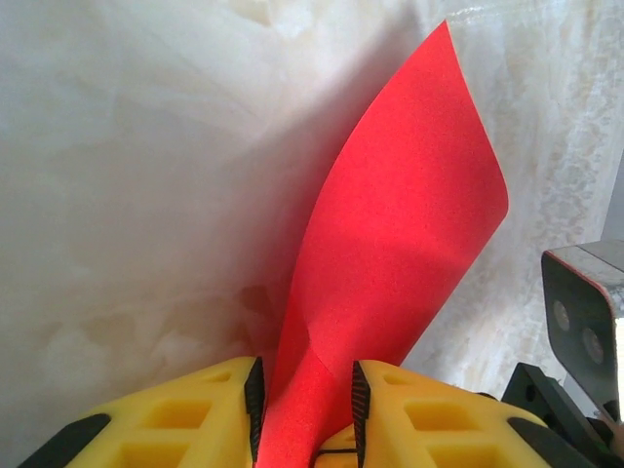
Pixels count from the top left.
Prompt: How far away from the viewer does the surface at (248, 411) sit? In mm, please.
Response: The camera is 76mm from the surface at (248, 411).

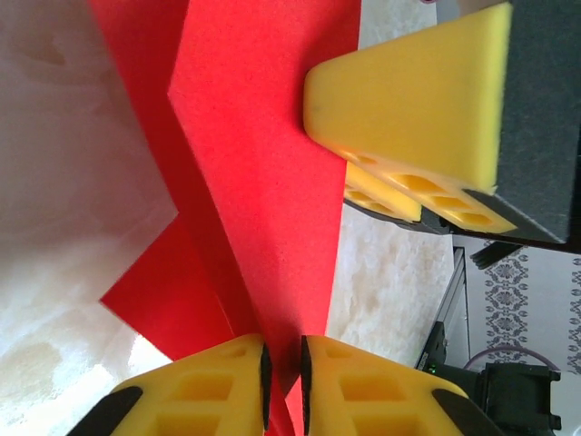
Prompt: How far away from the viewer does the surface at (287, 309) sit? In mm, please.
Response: The camera is 87mm from the surface at (287, 309).

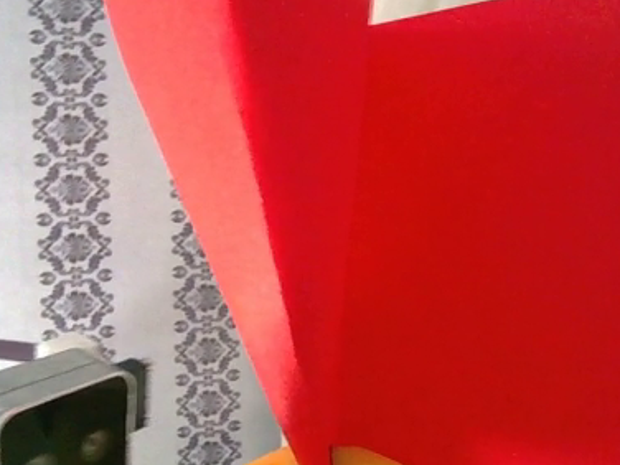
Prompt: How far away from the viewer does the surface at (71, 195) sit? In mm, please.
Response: The camera is 654mm from the surface at (71, 195).

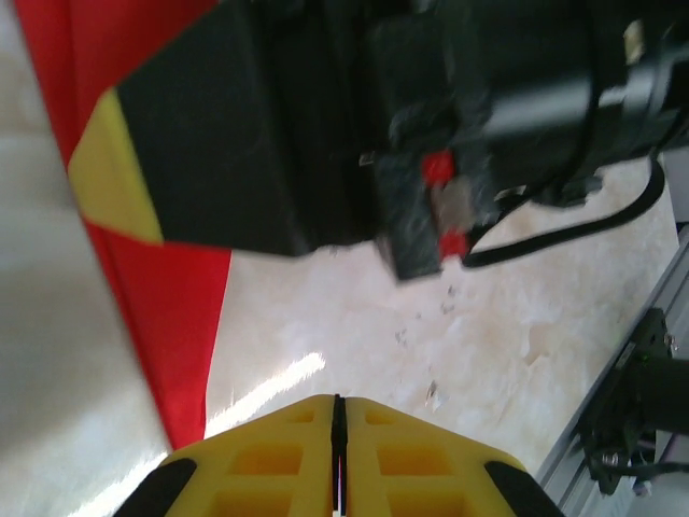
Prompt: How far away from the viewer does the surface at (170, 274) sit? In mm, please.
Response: The camera is 139mm from the surface at (170, 274).

